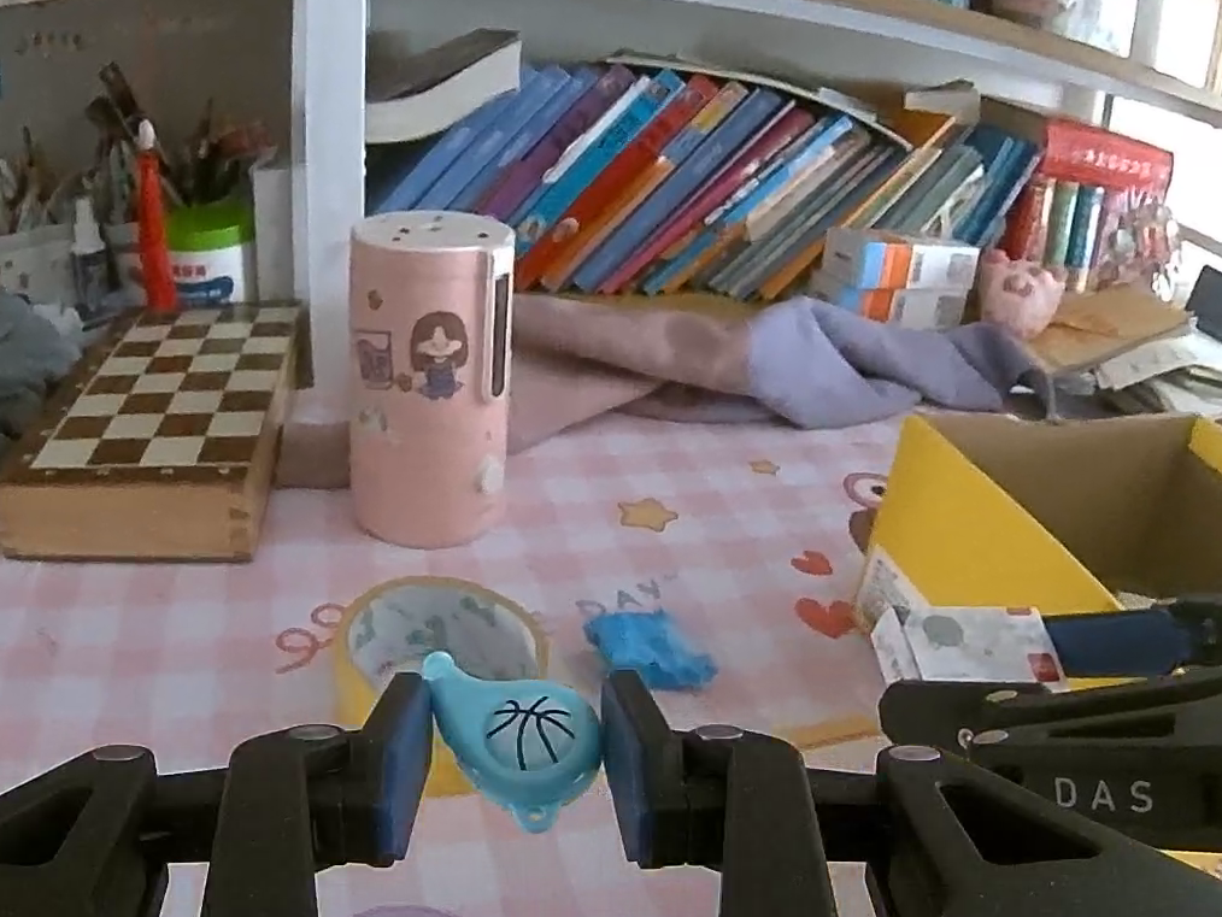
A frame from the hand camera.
If the pink cylinder at (430, 272) were moved to exactly where the light-blue round toy is, would it look smaller in the photo? Format: JSON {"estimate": "no"}
If the light-blue round toy and the pink cylinder at (430, 272) were towed in a line straight toward the camera, would the pink cylinder at (430, 272) be in front? Format: JSON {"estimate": "no"}
